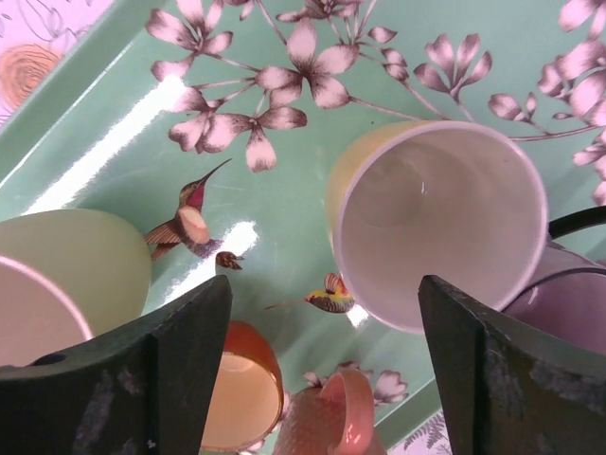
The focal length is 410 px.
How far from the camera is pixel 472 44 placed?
0.745 ft

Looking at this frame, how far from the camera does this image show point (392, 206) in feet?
0.785

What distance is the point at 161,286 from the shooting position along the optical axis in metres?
0.259

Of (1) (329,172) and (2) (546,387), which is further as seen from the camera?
(1) (329,172)

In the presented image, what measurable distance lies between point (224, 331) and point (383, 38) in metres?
0.177

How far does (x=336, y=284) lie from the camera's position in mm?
263

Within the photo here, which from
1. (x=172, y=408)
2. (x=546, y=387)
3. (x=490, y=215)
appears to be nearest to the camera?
(x=546, y=387)

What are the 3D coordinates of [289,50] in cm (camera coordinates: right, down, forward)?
(-0.7, -9.6, 22.5)

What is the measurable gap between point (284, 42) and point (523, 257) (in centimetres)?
16.2

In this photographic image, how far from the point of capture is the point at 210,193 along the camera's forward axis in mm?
244

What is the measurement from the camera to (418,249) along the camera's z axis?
216 mm

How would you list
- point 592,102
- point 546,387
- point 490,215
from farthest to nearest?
1. point 592,102
2. point 490,215
3. point 546,387

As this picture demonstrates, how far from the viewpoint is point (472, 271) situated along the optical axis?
0.595ft

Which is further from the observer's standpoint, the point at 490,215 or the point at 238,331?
the point at 238,331

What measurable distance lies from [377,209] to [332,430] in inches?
4.98

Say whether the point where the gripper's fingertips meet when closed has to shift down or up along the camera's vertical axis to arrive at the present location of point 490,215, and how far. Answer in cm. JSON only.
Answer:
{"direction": "up", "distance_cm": 2.5}

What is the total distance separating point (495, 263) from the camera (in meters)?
0.173

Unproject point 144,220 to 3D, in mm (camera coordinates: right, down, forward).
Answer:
(-93, -4, 247)

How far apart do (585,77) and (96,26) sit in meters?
0.278

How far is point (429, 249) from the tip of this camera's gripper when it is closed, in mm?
85

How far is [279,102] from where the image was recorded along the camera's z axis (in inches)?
9.12

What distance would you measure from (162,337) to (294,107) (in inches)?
6.71

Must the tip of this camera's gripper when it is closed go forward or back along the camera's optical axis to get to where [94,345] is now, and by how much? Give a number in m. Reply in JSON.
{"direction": "back", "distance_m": 0.063}

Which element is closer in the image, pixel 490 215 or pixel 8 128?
pixel 490 215

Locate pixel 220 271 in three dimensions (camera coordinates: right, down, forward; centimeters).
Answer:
(-5.1, 2.7, 25.7)

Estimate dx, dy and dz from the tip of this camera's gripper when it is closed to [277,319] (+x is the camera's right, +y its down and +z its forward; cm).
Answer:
(-2.4, 4.0, 11.9)

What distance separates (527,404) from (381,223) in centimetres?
17.7
